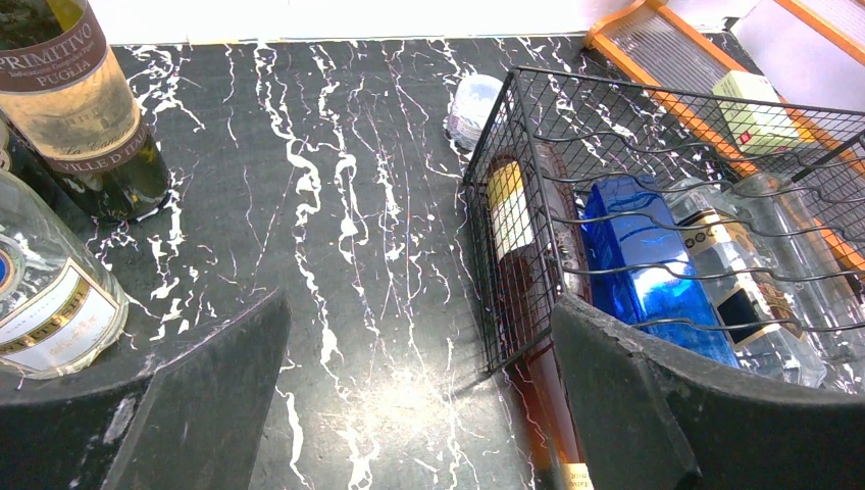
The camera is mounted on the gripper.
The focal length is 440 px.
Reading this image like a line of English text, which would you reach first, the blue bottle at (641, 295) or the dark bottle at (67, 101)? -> The dark bottle.
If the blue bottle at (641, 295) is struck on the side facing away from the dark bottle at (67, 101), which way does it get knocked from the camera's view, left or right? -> Left.
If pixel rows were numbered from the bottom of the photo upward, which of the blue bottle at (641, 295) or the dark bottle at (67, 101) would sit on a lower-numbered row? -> The blue bottle.
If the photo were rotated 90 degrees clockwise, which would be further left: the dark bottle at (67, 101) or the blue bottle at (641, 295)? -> The blue bottle.
